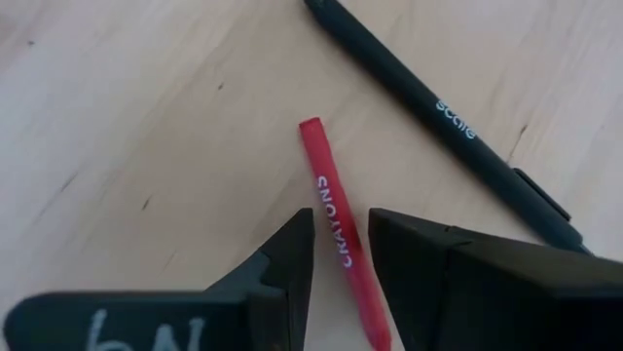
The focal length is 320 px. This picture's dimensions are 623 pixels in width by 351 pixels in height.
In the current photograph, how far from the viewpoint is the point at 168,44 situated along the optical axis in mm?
103

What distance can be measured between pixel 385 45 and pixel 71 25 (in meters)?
0.105

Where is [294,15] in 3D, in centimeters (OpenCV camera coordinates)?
(-0.6, -5.6, 11.0)

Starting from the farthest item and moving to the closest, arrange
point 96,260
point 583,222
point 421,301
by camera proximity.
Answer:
1. point 583,222
2. point 96,260
3. point 421,301

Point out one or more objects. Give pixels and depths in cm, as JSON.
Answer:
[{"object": "red crayon", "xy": [339, 226], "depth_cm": 10.5}]

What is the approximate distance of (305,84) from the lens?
0.109m

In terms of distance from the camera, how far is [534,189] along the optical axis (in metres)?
0.119

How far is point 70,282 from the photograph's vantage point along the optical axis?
0.095m

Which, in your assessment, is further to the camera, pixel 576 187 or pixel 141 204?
pixel 576 187

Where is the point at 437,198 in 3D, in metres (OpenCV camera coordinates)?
(0.046, 0.009, 0.114)

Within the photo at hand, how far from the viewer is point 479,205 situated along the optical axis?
11.7 cm

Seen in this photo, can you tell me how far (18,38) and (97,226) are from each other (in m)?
0.063

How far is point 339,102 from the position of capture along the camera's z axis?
111mm

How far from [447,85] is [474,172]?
0.111 feet

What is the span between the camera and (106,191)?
0.322 ft

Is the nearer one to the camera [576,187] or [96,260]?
[96,260]

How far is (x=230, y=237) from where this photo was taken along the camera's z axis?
103 mm
